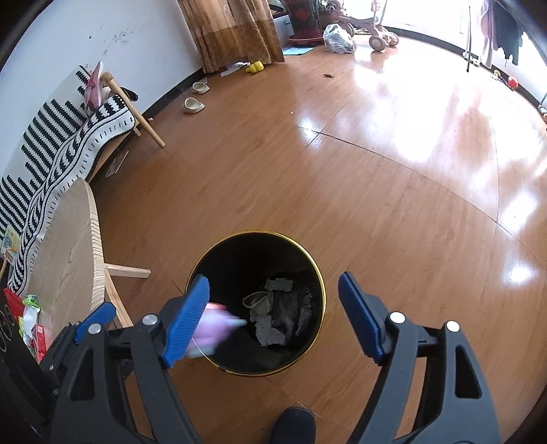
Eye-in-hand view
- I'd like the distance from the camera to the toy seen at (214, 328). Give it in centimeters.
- About 22 cm.
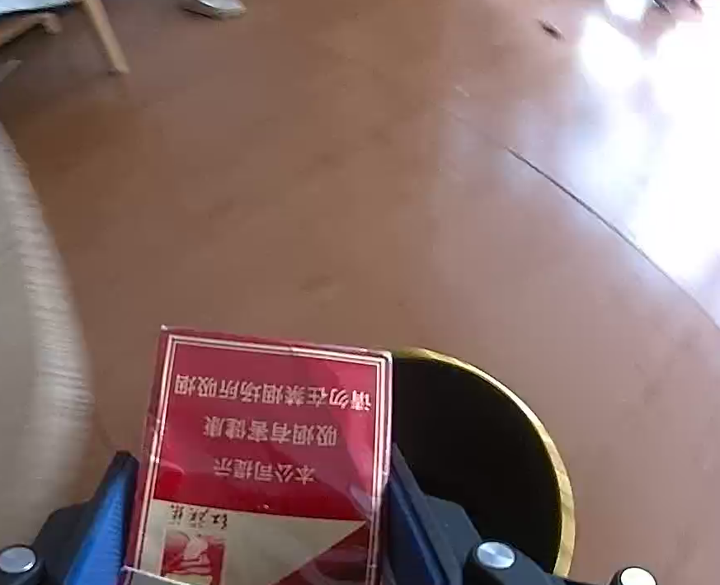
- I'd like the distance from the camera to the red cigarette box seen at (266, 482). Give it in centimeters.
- About 10 cm.
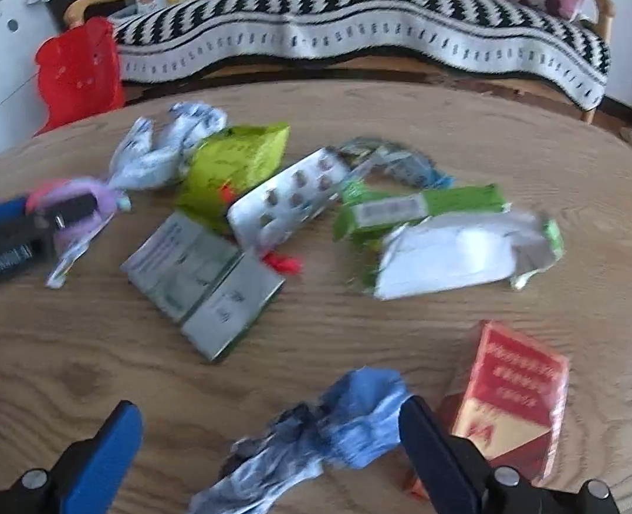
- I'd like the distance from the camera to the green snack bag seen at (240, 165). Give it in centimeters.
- About 22 cm.
